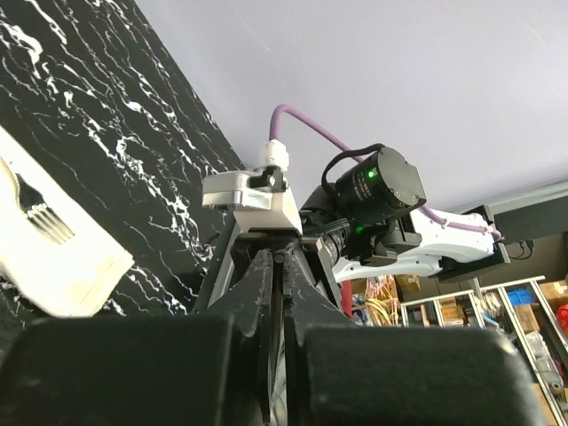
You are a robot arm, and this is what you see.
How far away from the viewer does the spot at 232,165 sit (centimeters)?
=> The depth is 69.7 centimeters.
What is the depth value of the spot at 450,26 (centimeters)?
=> Close to 57.8 centimeters.
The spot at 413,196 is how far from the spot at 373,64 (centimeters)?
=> Approximately 42.5 centimeters.
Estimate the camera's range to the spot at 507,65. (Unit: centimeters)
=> That's 60.9 centimeters.
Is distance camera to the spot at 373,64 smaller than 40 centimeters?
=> no
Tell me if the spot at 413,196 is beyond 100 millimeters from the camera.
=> yes
